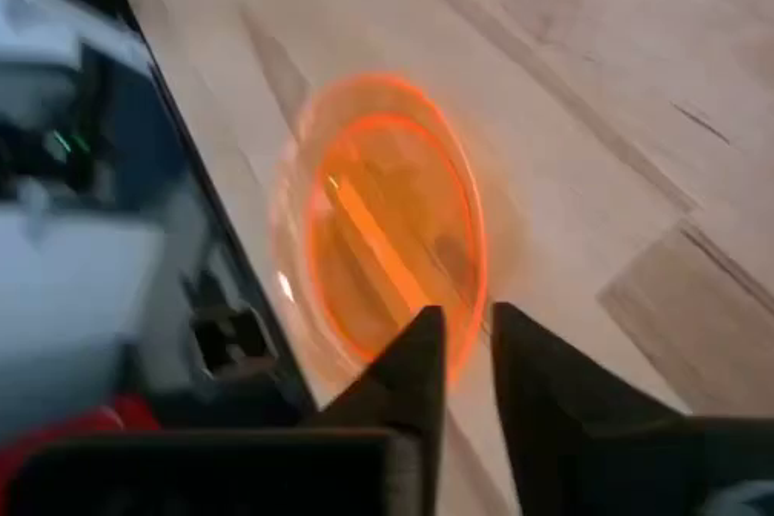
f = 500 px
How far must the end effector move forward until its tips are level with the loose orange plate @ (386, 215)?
13.7 cm
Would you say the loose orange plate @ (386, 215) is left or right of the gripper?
Left
